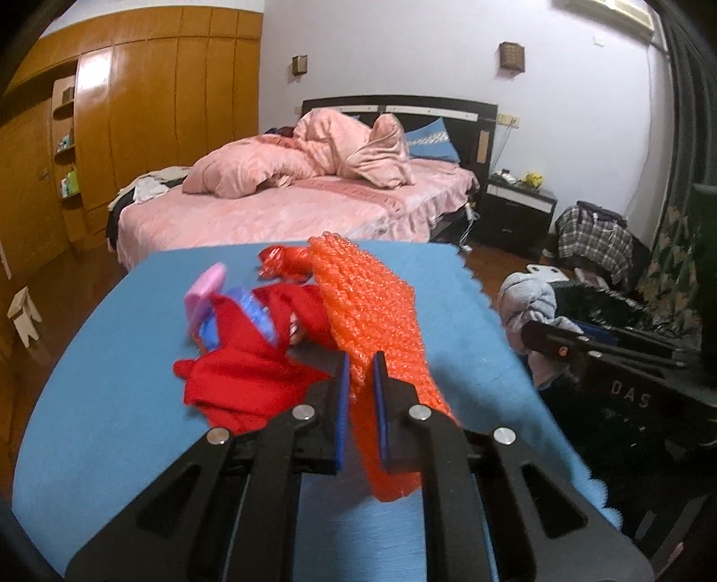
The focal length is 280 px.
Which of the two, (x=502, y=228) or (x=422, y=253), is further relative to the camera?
(x=502, y=228)

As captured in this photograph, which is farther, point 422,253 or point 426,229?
point 426,229

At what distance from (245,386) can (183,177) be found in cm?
165.4

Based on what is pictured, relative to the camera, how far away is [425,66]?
1625mm

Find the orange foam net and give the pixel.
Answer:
(371, 313)

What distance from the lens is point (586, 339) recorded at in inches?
4.30

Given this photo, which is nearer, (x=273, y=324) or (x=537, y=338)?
(x=537, y=338)

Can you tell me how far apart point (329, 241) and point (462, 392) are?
17.1 cm

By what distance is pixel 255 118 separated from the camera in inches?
111.00

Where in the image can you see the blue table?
(112, 381)

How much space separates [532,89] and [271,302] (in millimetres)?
2267

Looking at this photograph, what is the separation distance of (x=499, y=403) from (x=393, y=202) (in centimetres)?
83.5

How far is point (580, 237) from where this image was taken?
1.383 m

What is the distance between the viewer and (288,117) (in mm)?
2615

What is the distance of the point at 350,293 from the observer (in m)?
0.136

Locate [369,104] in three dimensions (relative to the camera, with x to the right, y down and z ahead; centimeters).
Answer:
(7.9, -168.4, 202.9)

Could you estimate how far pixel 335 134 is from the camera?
1104mm

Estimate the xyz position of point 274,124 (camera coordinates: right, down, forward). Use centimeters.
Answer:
(-105.1, -206.7, 277.3)

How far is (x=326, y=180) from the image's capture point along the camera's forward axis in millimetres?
1127
